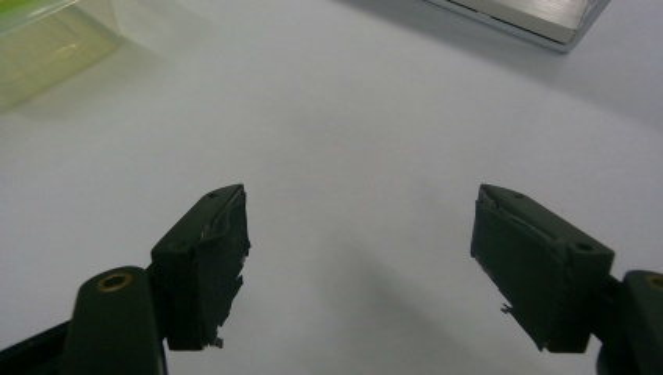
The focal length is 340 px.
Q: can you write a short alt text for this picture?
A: two dark, worn gripper fingers spread open over a pale surface, with parts of a couple of objects showing at the top corners.
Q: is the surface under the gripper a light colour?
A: yes, it's whitish.
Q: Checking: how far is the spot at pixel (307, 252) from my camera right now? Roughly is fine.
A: 15 cm from the camera.
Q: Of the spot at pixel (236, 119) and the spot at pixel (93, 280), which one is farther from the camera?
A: The farther one is the spot at pixel (236, 119).
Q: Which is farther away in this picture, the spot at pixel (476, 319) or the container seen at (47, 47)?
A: That's the container seen at (47, 47).
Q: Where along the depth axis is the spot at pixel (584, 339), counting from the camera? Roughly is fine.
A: It's about 7 cm away.
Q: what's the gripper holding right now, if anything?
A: it isn't holding anything, there's just empty space between its fingers.
